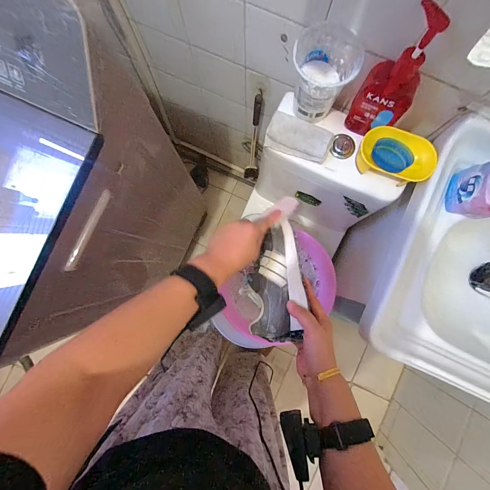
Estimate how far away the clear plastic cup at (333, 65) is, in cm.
50.0
